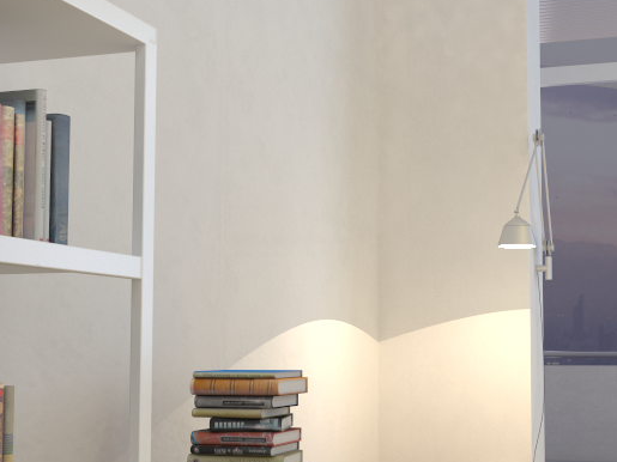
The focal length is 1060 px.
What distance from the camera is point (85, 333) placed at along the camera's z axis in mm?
2723

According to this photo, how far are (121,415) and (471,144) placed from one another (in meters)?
2.48

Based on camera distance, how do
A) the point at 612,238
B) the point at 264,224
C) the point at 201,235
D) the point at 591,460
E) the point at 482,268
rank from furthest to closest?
the point at 612,238 > the point at 591,460 > the point at 482,268 > the point at 264,224 > the point at 201,235

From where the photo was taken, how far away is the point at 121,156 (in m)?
2.91

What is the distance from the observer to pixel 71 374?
8.73 feet

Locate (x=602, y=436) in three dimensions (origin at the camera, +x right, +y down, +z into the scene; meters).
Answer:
(2.26, 1.59, 7.99)

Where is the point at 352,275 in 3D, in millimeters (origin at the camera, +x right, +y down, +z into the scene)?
(193, 195, 4594)

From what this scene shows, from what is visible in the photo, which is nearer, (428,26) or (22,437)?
(22,437)

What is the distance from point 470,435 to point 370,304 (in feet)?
2.42

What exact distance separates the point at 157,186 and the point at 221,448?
79 cm

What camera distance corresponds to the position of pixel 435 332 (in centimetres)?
479

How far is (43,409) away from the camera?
255cm

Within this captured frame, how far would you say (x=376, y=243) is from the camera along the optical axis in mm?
4915

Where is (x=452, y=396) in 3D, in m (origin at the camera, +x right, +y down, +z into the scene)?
(0.65, 0.75, 4.73)

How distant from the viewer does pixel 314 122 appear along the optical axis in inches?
167

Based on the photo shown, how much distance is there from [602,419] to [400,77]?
4.15 m

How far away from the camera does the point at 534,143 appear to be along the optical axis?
15.3 ft

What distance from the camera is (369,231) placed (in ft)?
15.8

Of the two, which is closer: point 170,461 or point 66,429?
point 66,429

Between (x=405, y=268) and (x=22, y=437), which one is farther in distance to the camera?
(x=405, y=268)

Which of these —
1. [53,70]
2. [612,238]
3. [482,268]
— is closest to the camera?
[53,70]

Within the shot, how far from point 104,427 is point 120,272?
0.89 m

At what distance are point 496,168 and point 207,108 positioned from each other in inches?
70.8
